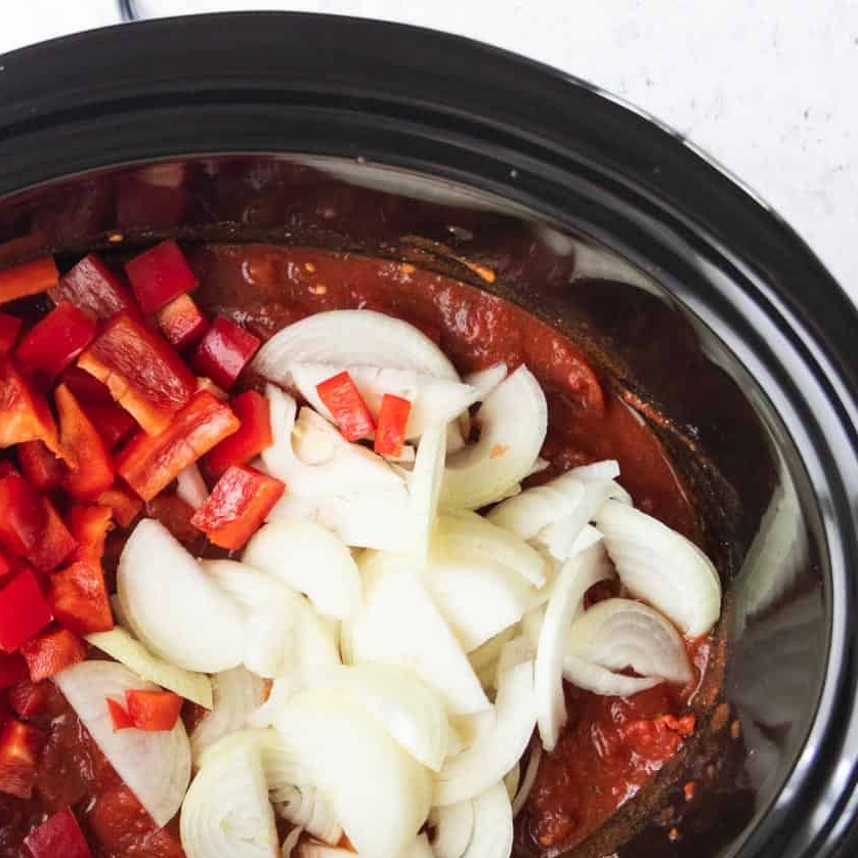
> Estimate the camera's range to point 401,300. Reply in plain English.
About 20 inches from the camera.
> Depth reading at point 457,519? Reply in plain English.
20 inches or so.
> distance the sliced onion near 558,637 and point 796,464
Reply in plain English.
~3 inches
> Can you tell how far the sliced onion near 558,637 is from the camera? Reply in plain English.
The depth is 20 inches.
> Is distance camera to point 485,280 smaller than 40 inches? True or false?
true
